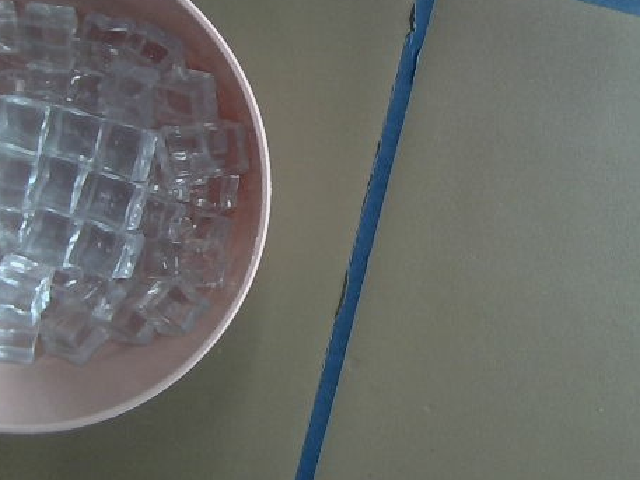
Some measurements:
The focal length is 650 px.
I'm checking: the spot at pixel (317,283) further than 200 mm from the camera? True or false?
true
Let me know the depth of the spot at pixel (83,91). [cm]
approximately 30.8 cm
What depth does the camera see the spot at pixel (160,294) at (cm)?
approximately 31.5 cm
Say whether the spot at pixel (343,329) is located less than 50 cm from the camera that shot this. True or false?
true
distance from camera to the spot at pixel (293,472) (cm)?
approximately 36.9 cm
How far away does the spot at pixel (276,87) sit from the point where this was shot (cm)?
approximately 34.9 cm
